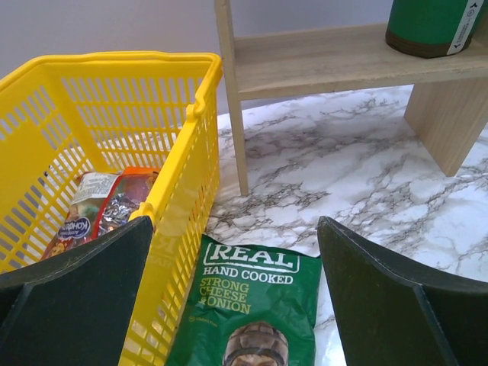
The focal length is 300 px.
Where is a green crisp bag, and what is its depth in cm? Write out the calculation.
Position in the image: (249, 313)
Edge pixels: (188, 301), (315, 311)
Apparent size = √((315 - 188)² + (311 - 301)²) = 127 px
True size ≈ 16.6 cm
Distance from the camera = focal length × true size / apparent size = 300 × 16.6 / 127 = 39.2 cm
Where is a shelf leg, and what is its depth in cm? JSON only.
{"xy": [446, 113], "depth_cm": 52.6}
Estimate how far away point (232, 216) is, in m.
0.532
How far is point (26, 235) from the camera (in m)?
0.454
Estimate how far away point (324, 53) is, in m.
0.463
